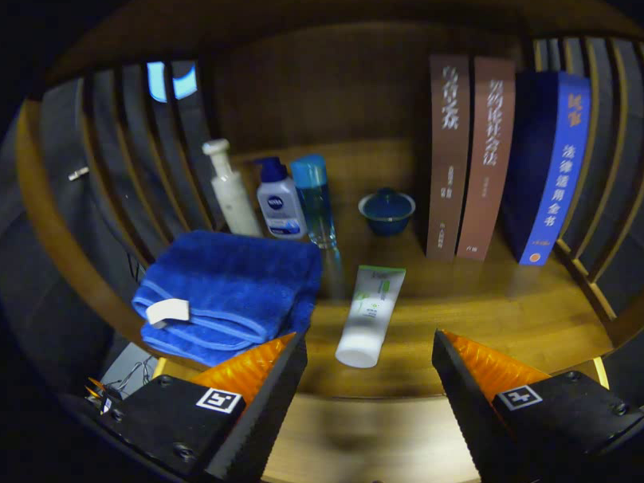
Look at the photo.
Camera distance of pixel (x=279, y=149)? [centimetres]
Roughly 40.4 cm from the viewpoint.
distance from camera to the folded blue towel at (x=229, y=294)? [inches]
Somewhere near 8.7 in.
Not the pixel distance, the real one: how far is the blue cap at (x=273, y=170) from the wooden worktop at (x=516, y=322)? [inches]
About 13.5 in.
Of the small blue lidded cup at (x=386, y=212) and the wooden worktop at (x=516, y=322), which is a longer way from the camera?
The small blue lidded cup is more distant.
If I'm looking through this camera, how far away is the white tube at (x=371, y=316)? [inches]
The depth is 8.4 in.
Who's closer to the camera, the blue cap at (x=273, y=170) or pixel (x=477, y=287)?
Pixel (x=477, y=287) is nearer the lens.
